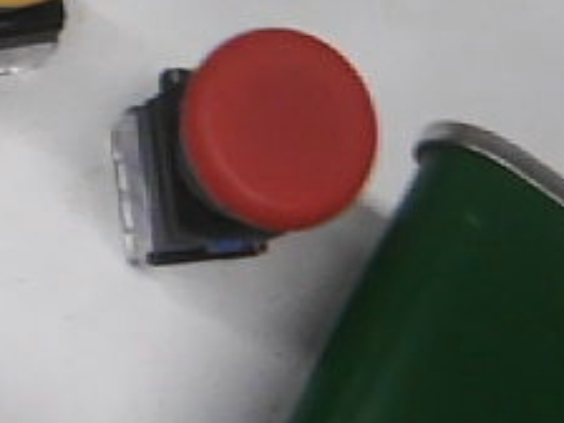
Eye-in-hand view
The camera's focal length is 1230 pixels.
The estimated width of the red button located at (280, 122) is thirty-seven millimetres.
